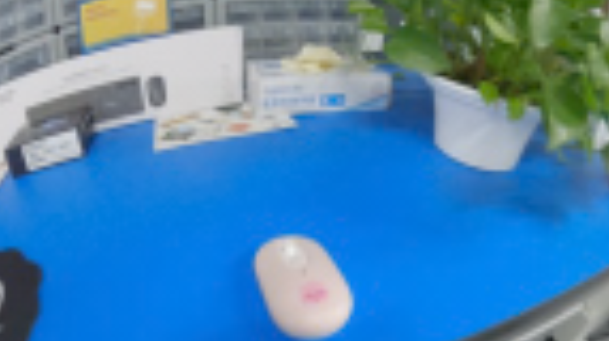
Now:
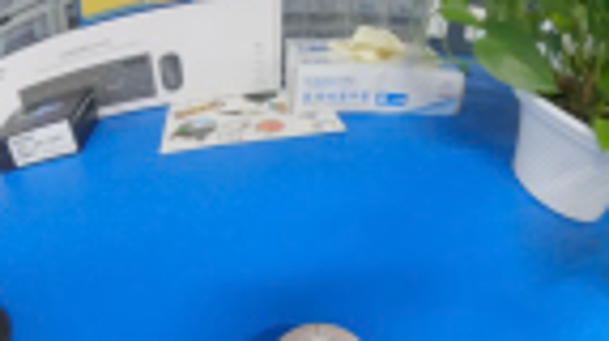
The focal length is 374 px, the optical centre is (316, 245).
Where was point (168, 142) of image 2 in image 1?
[159, 144]
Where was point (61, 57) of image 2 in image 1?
[64, 80]
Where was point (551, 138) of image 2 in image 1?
[455, 107]
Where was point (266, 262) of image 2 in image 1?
[245, 208]
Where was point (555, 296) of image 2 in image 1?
[469, 217]
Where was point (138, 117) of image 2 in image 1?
[130, 129]
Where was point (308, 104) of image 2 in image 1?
[268, 109]
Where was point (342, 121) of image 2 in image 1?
[295, 120]
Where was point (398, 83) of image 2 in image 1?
[337, 86]
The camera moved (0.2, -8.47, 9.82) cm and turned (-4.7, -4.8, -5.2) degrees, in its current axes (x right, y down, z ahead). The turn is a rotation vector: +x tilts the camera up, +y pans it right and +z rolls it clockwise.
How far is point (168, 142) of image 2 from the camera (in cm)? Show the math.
Same point in image 1: (159, 144)
Lens distortion: too large to triangulate
Depth by eye: about 39.2 cm
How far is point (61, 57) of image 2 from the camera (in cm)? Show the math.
Same point in image 1: (64, 80)
Lens distortion: too large to triangulate
Depth by eye: about 36.4 cm
